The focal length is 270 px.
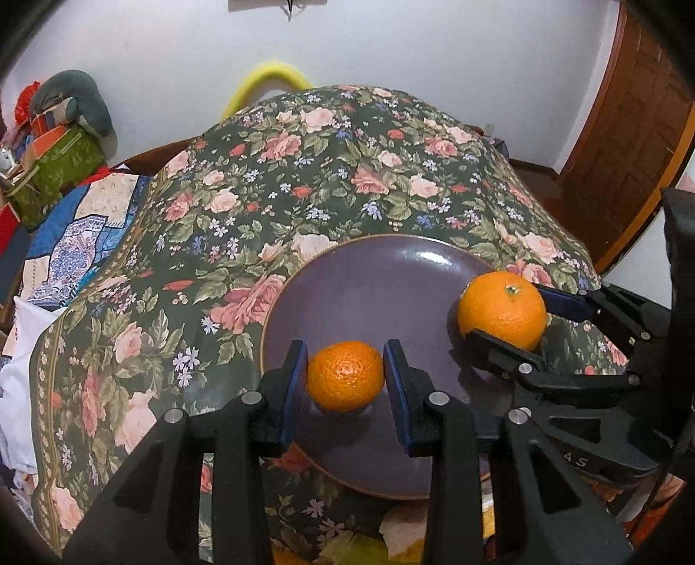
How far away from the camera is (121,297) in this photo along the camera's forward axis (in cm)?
17.2

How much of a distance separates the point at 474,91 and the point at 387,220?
141.6 centimetres

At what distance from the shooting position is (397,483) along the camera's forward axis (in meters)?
0.107

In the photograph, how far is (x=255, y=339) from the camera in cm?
16.1

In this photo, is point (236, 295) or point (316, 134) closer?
point (236, 295)

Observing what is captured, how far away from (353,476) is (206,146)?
484mm

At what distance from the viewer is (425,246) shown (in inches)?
8.53

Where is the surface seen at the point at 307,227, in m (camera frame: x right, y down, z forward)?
(-0.039, -0.050, 0.249)

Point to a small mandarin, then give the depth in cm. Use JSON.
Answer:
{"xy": [346, 376], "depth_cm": 10.3}

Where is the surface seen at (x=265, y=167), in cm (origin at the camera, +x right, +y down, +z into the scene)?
(-11.3, -15.3, 33.0)

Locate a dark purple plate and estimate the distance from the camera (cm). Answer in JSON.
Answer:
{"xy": [369, 287], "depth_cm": 19.8}

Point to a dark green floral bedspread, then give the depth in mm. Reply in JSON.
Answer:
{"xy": [330, 174], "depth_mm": 306}

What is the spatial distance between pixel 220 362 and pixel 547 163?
7.913 feet

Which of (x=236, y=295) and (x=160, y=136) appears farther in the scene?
(x=160, y=136)

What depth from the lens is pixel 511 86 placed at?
1.024 metres

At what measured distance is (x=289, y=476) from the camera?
0.116 meters

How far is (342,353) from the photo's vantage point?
0.358 feet

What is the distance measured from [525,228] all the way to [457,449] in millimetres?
313

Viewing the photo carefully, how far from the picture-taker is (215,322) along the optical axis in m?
0.171

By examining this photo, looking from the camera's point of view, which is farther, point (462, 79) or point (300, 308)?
point (462, 79)

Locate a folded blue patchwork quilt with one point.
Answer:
[83, 235]
